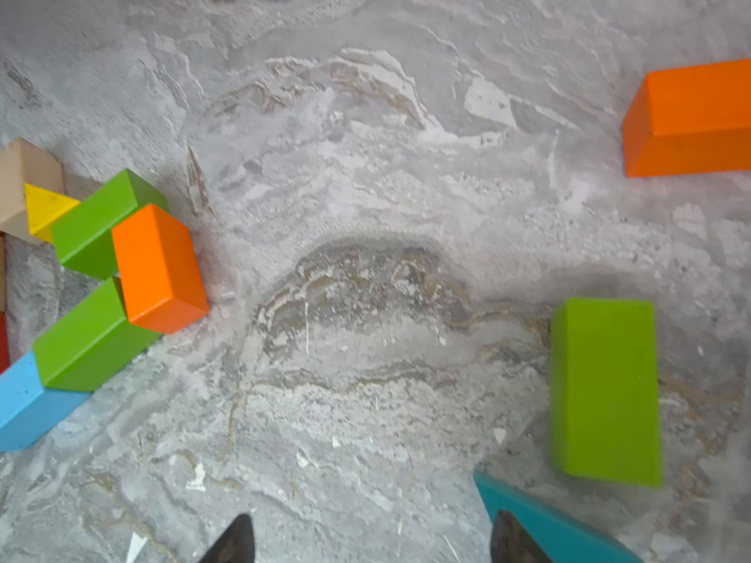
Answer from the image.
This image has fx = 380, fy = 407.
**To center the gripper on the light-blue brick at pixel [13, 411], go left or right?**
Left.

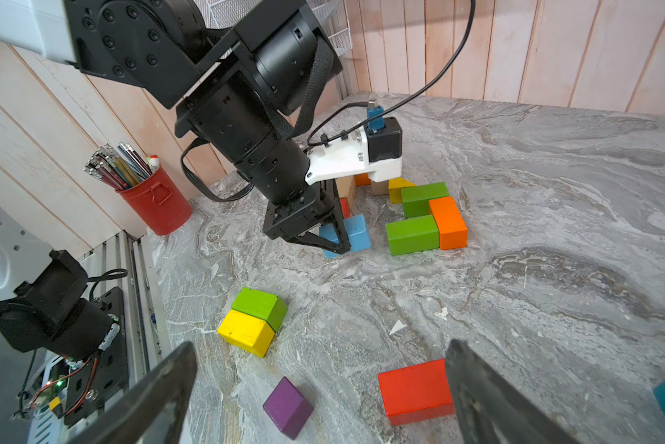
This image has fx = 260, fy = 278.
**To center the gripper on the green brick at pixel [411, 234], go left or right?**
Right.

